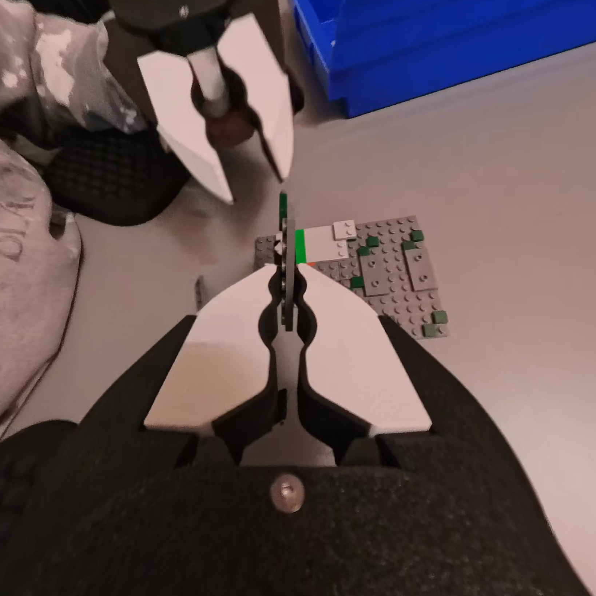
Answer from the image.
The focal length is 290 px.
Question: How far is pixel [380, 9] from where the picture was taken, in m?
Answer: 0.20 m

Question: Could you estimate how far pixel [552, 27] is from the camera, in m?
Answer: 0.25 m

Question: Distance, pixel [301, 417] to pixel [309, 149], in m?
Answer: 0.27 m

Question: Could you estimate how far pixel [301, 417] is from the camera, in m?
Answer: 0.08 m

